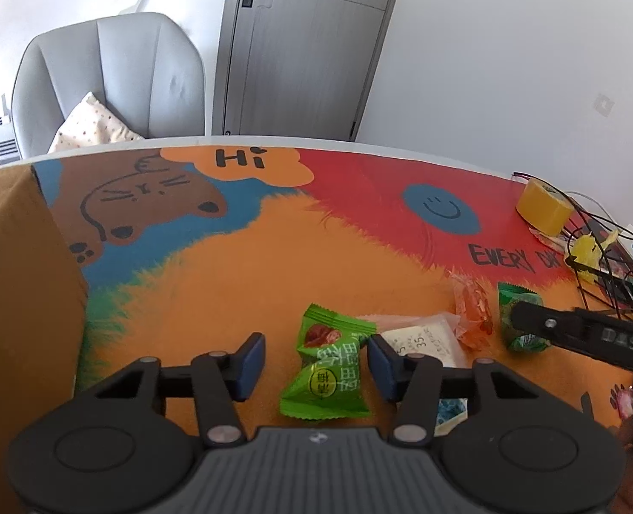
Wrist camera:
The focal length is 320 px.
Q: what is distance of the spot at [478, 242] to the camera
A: Around 29.2 centimetres.
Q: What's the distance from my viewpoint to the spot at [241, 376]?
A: Around 9.9 centimetres.
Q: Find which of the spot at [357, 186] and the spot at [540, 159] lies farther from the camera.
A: The spot at [540, 159].
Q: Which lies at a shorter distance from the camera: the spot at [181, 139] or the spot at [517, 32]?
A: The spot at [181, 139].
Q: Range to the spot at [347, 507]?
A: Around 3.9 centimetres.
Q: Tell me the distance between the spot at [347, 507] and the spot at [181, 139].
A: Around 37.7 centimetres.
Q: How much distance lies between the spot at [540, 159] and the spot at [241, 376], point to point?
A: Around 93.7 centimetres.
